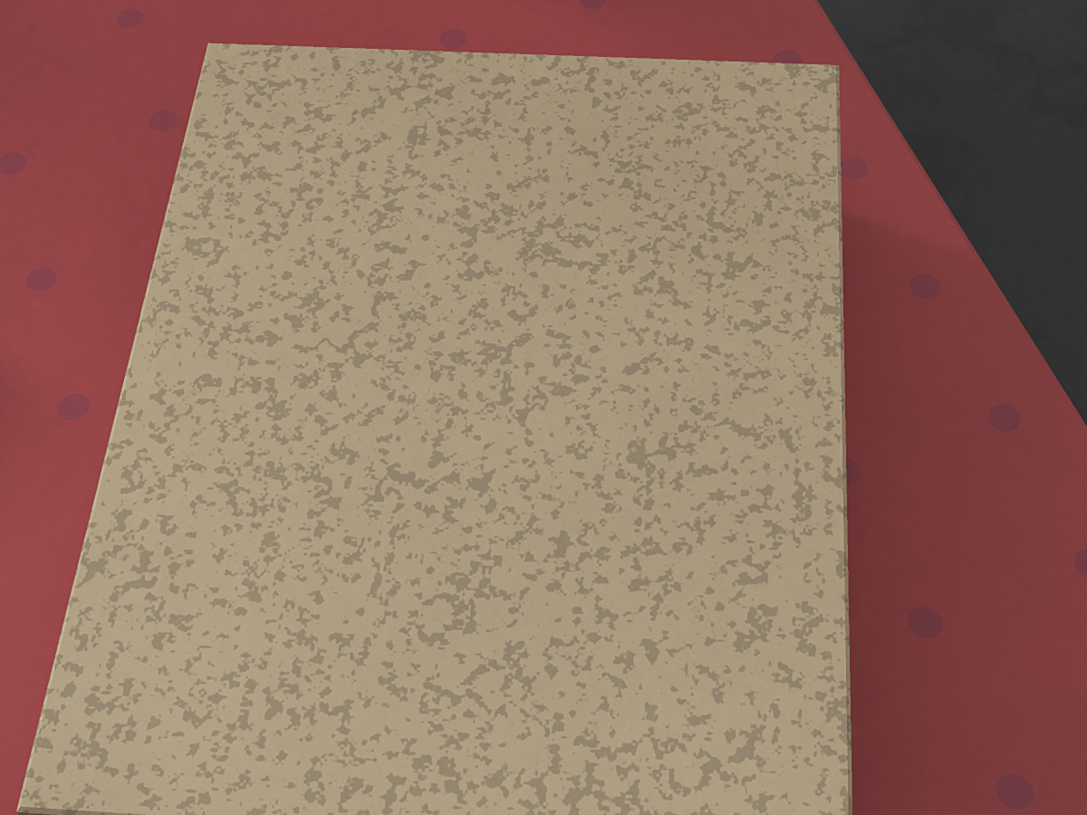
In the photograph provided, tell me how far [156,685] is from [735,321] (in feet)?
0.448

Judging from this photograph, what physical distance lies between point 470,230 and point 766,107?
0.074 m

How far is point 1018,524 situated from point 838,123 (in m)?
0.098

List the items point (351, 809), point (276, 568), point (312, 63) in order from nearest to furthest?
point (351, 809), point (276, 568), point (312, 63)

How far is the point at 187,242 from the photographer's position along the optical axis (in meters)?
0.377

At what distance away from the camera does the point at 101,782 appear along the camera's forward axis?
31.1 centimetres

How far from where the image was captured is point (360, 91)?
15.71 inches

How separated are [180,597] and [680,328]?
0.114 m

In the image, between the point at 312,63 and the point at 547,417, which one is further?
the point at 312,63

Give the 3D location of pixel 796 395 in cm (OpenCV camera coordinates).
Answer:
(5.1, -0.2, 35.1)

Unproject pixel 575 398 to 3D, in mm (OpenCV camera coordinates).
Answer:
(6, -2, 352)

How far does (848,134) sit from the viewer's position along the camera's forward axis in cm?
45.3

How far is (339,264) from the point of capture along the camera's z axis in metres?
0.372

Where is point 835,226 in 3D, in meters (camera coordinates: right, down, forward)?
(0.063, -0.039, 0.374)

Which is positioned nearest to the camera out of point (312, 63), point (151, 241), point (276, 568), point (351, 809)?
point (351, 809)

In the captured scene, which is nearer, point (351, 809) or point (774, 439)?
point (351, 809)

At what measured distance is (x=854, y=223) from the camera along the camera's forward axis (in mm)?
437

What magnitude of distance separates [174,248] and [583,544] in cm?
11.4

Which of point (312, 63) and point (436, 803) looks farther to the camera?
point (312, 63)

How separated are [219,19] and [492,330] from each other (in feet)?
0.562

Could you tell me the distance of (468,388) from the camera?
1.162 ft

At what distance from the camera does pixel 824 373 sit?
1.159 feet

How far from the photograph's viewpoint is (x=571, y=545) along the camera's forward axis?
33.4cm
